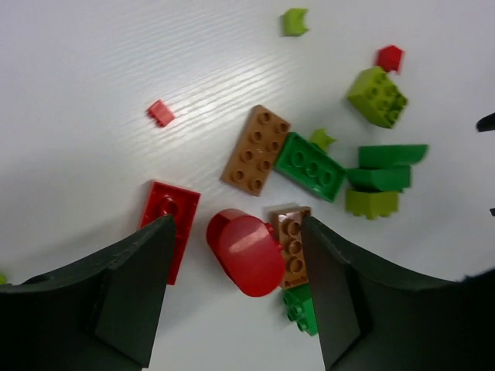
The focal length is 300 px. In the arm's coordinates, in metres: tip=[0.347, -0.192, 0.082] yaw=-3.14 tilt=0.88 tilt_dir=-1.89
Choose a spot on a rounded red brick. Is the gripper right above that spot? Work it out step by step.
Rounded red brick: at (246, 251)
Spot straight below the gripper: (201, 206)
Offset right in the image ≈ 0.025 m
Offset up in the image ≈ -0.030 m
Image right, in the arm's axes = (cos(yaw), sin(yaw)) = (cos(-3.14), sin(-3.14)) = (-1.000, -0.002)
Image up, in the arm's axes = (-sin(yaw), cos(yaw)) = (0.002, -1.000)
Move = offset right * image right + offset up * image up = 0.025 * (-1.000, -0.002) + (-0.030) * (0.002, -1.000) = (-0.025, 0.030) m
Target = tip + move = (0.347, -0.192) + (-0.025, 0.030) = (0.322, -0.162) m
Length of the move = sqrt((-0.025)^2 + 0.030^2) = 0.039 m
Lined up (within 0.02 m)? 0.039 >= 0.02, so no
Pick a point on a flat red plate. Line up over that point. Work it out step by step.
Flat red plate: at (182, 220)
Spot straight below the gripper: (201, 206)
Offset right in the image ≈ -0.017 m
Offset up in the image ≈ -0.007 m
Image right, in the arm's axes = (cos(yaw), sin(yaw)) = (cos(-3.14), sin(-3.14)) = (-1.000, -0.002)
Image up, in the arm's axes = (-sin(yaw), cos(yaw)) = (0.002, -1.000)
Move = offset right * image right + offset up * image up = -0.017 * (-1.000, -0.002) + (-0.007) * (0.002, -1.000) = (0.017, 0.007) m
Target = tip + move = (0.347, -0.192) + (0.017, 0.007) = (0.364, -0.185) m
Length of the move = sqrt(0.017^2 + 0.007^2) = 0.018 m
Lined up already (within 0.02 m)? 0.018 < 0.02, so yes
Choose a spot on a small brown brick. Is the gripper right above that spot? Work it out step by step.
Small brown brick: at (293, 243)
Spot straight below the gripper: (201, 206)
Offset right in the image ≈ 0.075 m
Offset up in the image ≈ -0.035 m
Image right, in the arm's axes = (cos(yaw), sin(yaw)) = (cos(-3.14), sin(-3.14)) = (-1.000, -0.002)
Image up, in the arm's axes = (-sin(yaw), cos(yaw)) = (0.002, -1.000)
Move = offset right * image right + offset up * image up = 0.075 * (-1.000, -0.002) + (-0.035) * (0.002, -1.000) = (-0.075, 0.035) m
Target = tip + move = (0.347, -0.192) + (-0.075, 0.035) = (0.272, -0.157) m
Length of the move = sqrt((-0.075)^2 + 0.035^2) = 0.083 m
Lined up (within 0.02 m)? 0.083 >= 0.02, so no
